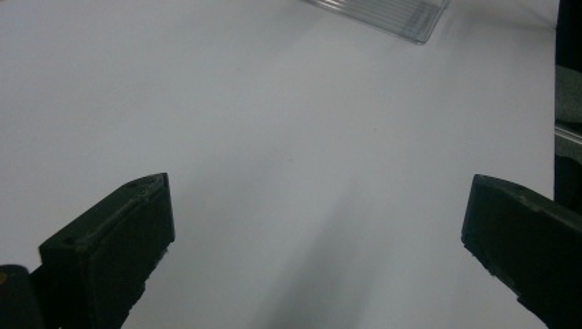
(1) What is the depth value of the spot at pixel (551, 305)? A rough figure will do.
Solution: 7 cm
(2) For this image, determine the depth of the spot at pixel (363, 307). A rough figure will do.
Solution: 16 cm
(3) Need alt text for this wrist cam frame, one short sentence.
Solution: Two dark gripper fingers over a mostly bare white surface, with part of a clear tray at the top edge.
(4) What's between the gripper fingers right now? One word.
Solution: Nothing
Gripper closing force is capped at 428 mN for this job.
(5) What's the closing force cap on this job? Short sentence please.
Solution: The closing force is capped at 428 mN.
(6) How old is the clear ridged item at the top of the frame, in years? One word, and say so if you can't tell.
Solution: Unknown
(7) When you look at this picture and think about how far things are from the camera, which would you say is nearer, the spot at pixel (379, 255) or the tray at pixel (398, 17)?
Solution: the spot at pixel (379, 255)
